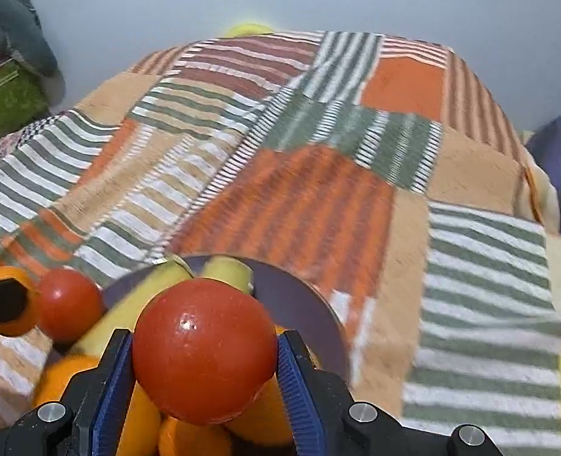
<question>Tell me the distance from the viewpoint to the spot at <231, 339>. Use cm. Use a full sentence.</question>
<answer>The spot at <231, 339> appears at a camera distance of 10.1 cm.</answer>
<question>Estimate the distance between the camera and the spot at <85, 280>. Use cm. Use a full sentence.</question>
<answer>From where the picture was taken, the spot at <85, 280> is about 21.5 cm away.</answer>
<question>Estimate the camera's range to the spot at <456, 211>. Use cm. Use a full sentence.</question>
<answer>The distance from the camera to the spot at <456, 211> is 32.5 cm.</answer>
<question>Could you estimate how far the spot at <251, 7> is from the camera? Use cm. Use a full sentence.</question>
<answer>The photo places the spot at <251, 7> at a depth of 115.4 cm.</answer>
